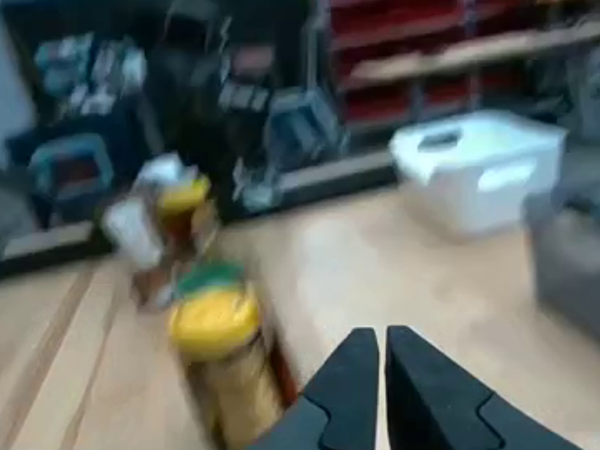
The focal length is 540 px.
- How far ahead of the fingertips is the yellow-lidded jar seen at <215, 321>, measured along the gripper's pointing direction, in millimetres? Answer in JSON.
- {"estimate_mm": 143}
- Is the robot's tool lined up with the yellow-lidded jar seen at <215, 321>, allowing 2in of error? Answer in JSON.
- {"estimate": false}
